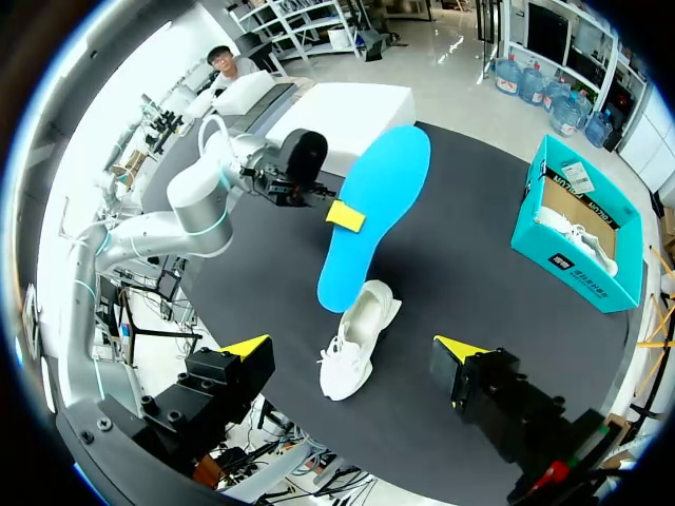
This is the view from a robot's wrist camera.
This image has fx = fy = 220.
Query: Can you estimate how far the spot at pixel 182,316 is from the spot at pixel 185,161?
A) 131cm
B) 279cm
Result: A
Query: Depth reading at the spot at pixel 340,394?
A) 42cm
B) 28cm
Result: A
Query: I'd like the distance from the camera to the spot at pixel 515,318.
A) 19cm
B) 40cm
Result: B
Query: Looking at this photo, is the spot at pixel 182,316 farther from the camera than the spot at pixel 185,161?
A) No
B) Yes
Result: B
